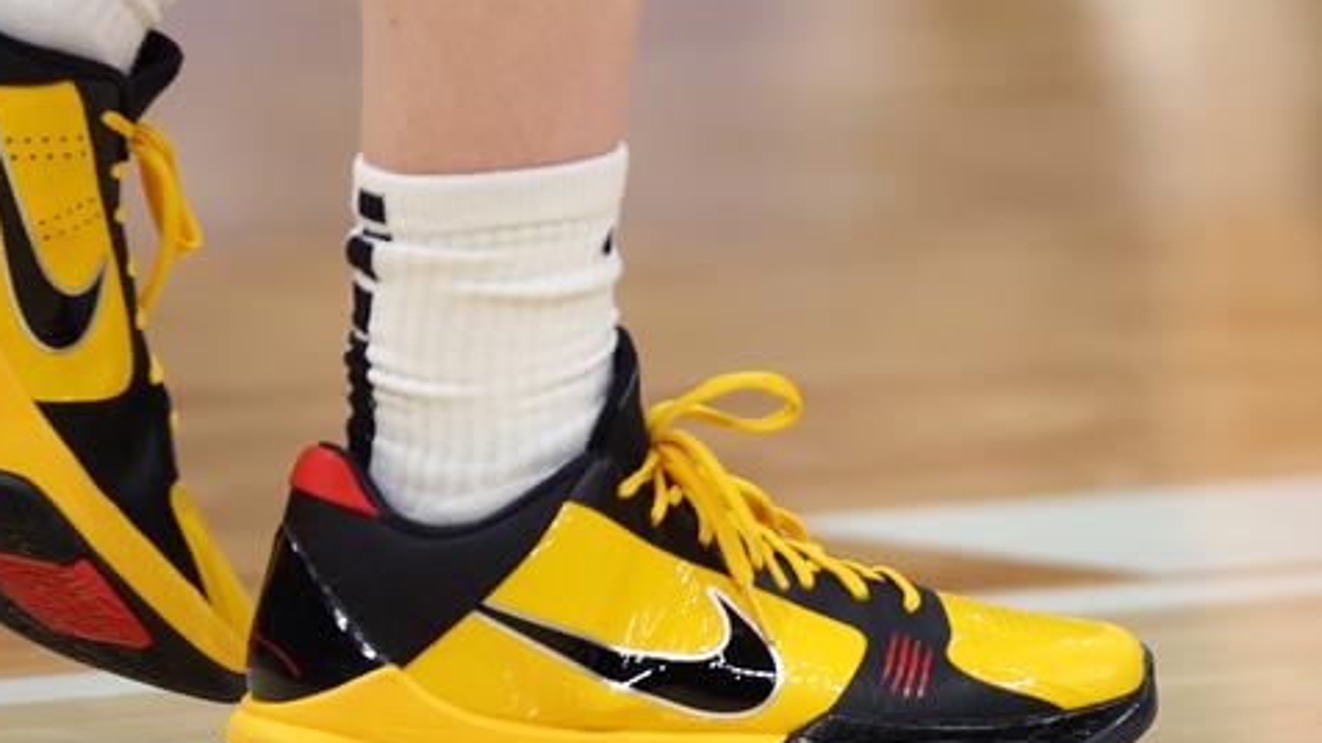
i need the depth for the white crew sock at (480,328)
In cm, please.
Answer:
Around 158 centimeters.
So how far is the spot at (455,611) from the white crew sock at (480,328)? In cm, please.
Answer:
Around 9 centimeters.
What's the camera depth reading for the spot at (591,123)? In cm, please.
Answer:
Around 158 centimeters.
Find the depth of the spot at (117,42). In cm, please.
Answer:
Around 172 centimeters.
